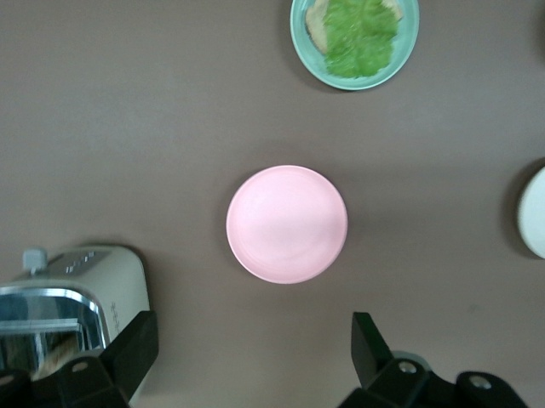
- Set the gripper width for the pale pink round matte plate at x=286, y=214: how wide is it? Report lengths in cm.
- 20.1 centimetres
